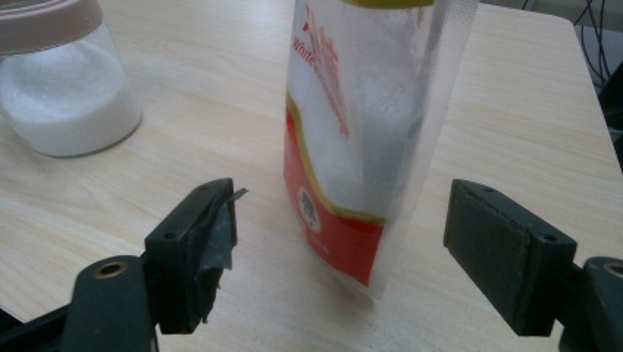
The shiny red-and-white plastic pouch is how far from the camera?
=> The camera is 8.7 cm from the shiny red-and-white plastic pouch.
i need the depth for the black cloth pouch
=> This photo doesn't show any black cloth pouch.
